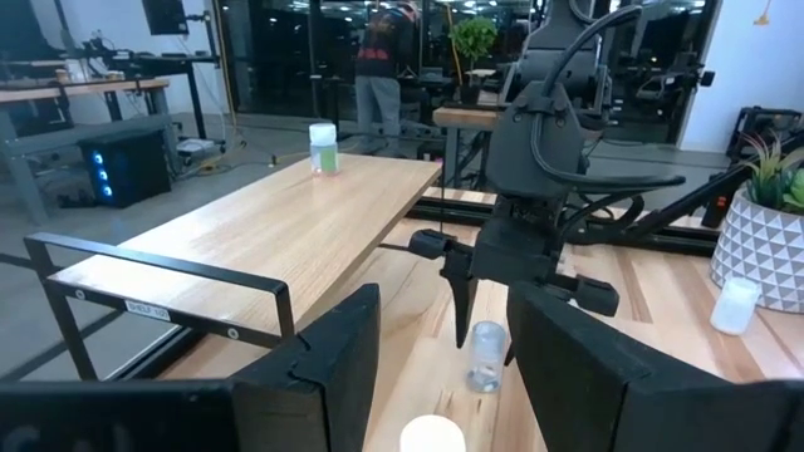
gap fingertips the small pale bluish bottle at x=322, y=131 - 433 millimeters
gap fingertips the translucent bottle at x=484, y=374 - 305 millimeters
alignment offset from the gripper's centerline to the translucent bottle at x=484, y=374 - right by 63 millimeters; down by 204 millimeters
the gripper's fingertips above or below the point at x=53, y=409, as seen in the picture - above
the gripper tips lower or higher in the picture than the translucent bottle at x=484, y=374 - higher
